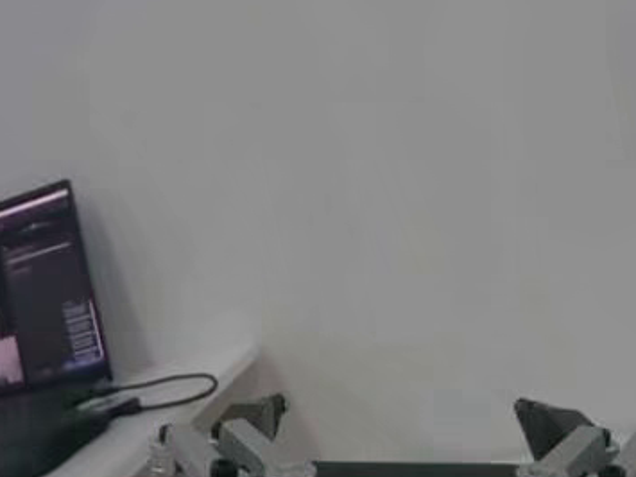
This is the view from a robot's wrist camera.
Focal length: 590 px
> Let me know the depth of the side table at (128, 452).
466 mm
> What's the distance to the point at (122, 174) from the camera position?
742 mm
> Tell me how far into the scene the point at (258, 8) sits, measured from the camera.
673 mm
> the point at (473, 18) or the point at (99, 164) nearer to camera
the point at (473, 18)
